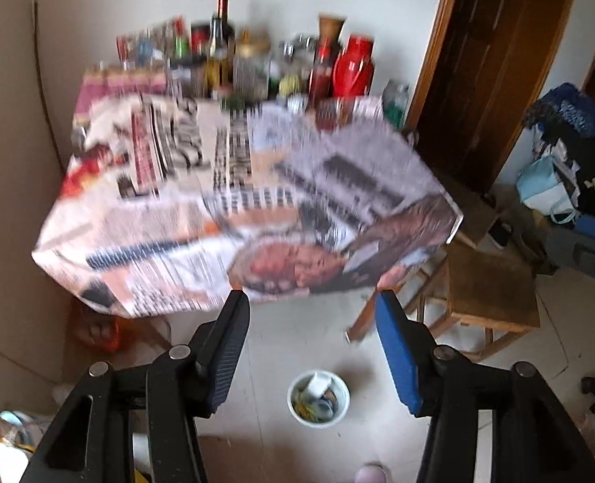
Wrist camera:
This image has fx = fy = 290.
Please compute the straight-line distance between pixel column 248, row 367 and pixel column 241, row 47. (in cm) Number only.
99.4
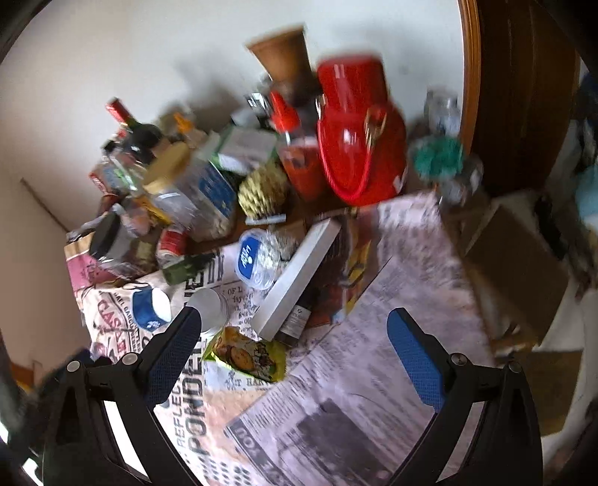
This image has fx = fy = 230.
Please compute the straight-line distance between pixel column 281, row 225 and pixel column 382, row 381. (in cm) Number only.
24.7
